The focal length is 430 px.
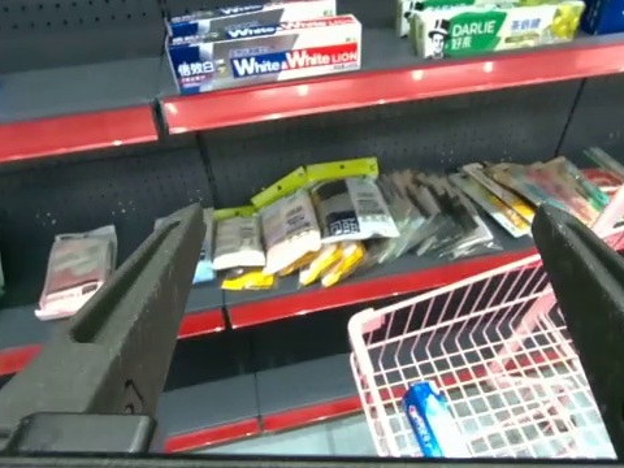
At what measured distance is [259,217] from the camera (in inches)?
38.40

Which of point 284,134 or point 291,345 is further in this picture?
point 291,345

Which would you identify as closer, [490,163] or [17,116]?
[17,116]

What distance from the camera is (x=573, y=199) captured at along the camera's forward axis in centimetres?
92.9

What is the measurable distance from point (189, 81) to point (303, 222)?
0.393 m

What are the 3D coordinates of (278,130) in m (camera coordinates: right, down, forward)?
(-0.072, -0.223, 0.933)

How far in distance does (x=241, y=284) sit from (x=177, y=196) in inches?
11.78

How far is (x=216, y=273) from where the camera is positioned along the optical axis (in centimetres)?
87.7

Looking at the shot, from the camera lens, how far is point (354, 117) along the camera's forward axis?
3.059 ft

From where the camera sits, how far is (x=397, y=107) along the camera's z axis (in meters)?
0.931

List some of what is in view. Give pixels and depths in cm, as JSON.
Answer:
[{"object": "blue pack", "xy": [424, 419], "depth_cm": 51.4}]

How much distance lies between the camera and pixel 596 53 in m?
0.587

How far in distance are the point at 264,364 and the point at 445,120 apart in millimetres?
780

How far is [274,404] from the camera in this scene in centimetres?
109.3

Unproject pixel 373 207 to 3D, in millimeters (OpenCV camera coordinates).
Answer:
(123, -52, 854)

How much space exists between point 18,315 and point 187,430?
0.472m

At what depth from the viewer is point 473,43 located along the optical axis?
0.572 metres

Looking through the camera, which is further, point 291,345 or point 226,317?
point 291,345
